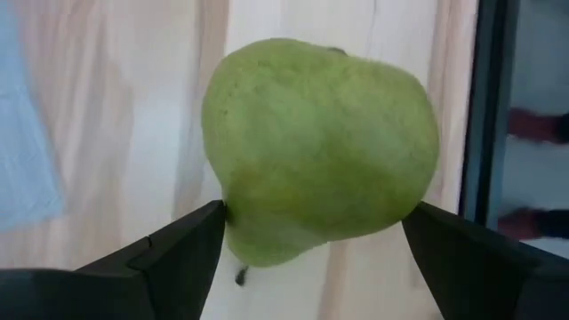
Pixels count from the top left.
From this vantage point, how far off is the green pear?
8 cm
